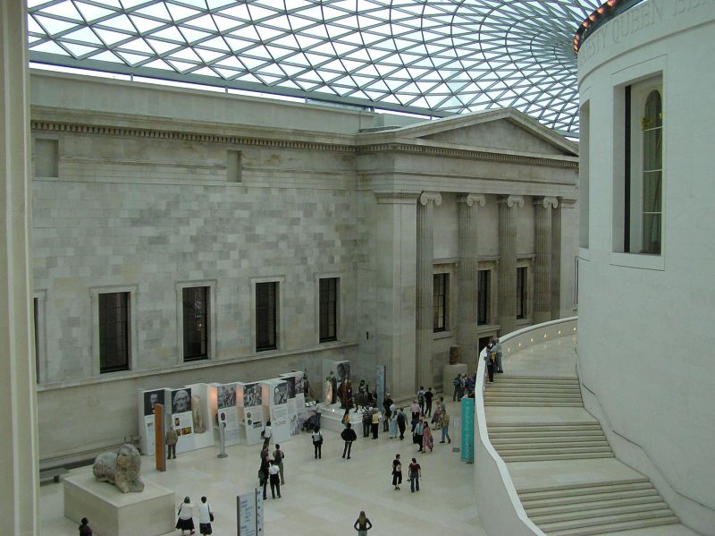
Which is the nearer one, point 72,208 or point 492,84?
point 72,208

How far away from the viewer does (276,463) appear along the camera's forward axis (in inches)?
920

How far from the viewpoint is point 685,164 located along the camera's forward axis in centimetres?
1897

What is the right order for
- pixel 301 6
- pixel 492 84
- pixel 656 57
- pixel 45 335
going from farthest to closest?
pixel 492 84 > pixel 301 6 > pixel 45 335 > pixel 656 57

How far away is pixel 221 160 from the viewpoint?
100ft

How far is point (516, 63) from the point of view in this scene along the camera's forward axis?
49094 mm

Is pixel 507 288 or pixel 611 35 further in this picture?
pixel 507 288

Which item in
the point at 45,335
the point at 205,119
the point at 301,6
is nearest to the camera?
the point at 45,335

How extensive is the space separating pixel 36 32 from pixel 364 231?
1643 cm

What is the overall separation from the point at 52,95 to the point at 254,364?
12781 mm

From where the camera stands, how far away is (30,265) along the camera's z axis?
6.71 m

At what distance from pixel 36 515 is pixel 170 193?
23.3 meters

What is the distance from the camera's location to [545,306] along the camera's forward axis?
44094 millimetres

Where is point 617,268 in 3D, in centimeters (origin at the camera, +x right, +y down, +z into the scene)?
(753, 3, 2252)

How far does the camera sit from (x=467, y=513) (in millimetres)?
21219

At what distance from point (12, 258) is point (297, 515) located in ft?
53.0

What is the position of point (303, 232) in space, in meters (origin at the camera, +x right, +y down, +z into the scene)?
(-2.34, -1.54, 33.53)

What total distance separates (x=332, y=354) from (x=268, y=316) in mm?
3760

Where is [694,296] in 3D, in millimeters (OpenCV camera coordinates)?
(8129, 689, 18703)

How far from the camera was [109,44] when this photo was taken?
3522 cm

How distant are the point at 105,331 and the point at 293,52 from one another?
19.1 metres

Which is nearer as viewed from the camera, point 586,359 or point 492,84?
point 586,359

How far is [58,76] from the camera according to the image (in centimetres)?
2606
